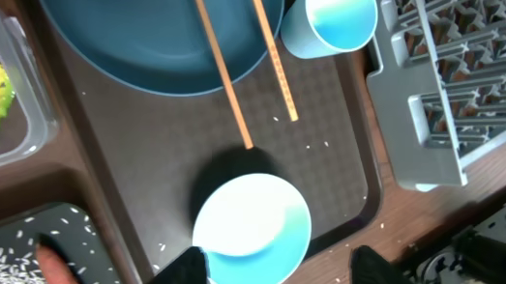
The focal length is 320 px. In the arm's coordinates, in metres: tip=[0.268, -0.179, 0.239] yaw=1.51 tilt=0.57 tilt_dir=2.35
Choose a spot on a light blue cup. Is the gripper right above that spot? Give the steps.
Light blue cup: at (330, 18)
Going straight down, the gripper lands at: (181, 174)
Gap right in the picture ≈ 0.148 m
Gap up in the picture ≈ 0.164 m
Picture right, in the arm's axes = (cos(yaw), sin(yaw)) = (cos(1.51), sin(1.51)) = (0.061, 0.998)
Picture up, in the arm's axes = (-sin(yaw), cos(yaw)) = (-0.998, 0.061)
Move = gap right · picture right + gap up · picture up = 0.148 · (0.061, 0.998) + 0.164 · (-0.998, 0.061) = (-0.155, 0.158) m
Target = tip + move = (0.268, -0.179) + (-0.155, 0.158) = (0.113, -0.021) m
Length of the move = √((-0.155)² + 0.158²) = 0.221 m
Lined up (within 0.02 m)? 0.221 ≥ 0.02, so no
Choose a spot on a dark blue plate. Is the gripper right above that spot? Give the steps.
Dark blue plate: at (126, 19)
Going straight down, the gripper lands at: (181, 174)
Gap right in the picture ≈ -0.049 m
Gap up in the picture ≈ 0.147 m
Picture right, in the arm's axes = (cos(yaw), sin(yaw)) = (cos(1.51), sin(1.51)) = (0.061, 0.998)
Picture up, in the arm's axes = (-sin(yaw), cos(yaw)) = (-0.998, 0.061)
Move = gap right · picture right + gap up · picture up = -0.049 · (0.061, 0.998) + 0.147 · (-0.998, 0.061) = (-0.150, -0.040) m
Target = tip + move = (0.268, -0.179) + (-0.150, -0.040) = (0.118, -0.219) m
Length of the move = √((-0.150)² + (-0.040)²) = 0.155 m
Lined up (within 0.02 m)? 0.155 ≥ 0.02, so no
